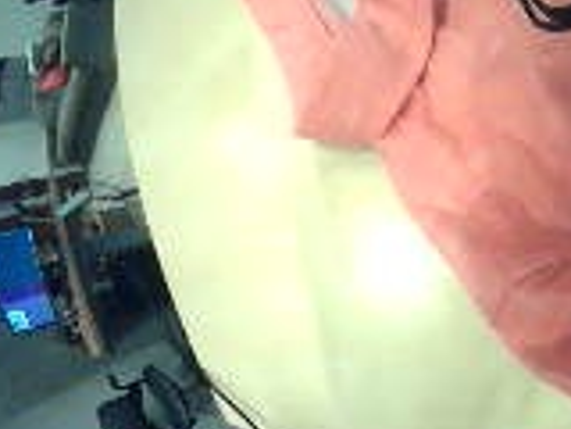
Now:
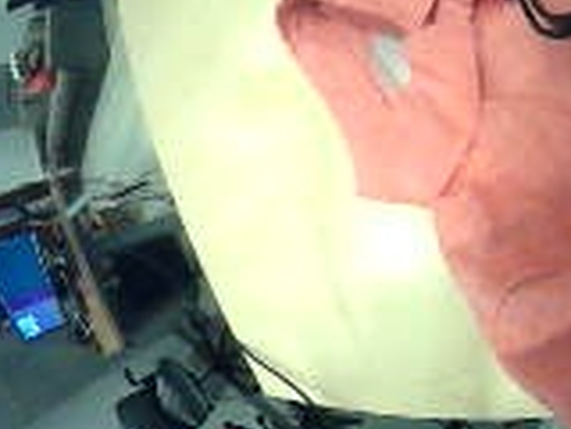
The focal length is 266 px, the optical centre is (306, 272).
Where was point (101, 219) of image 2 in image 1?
[101, 220]
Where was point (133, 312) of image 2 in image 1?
[124, 316]
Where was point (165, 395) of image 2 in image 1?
[149, 403]
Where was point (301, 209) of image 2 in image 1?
[260, 226]
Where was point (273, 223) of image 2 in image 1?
[232, 240]
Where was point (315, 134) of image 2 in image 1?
[277, 138]
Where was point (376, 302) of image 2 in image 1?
[339, 343]
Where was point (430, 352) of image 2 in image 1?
[400, 408]
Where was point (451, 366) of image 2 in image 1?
[425, 427]
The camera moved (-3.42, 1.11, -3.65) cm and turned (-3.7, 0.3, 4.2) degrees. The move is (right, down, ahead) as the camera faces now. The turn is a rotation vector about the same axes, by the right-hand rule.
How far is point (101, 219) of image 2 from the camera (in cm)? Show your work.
Same point in image 1: (101, 220)
Lens distortion: too large to triangulate
Depth ≈ 198.4 cm
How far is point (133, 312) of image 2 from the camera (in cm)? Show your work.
Same point in image 1: (124, 316)
Lens distortion: too large to triangulate
Depth ≈ 186.1 cm
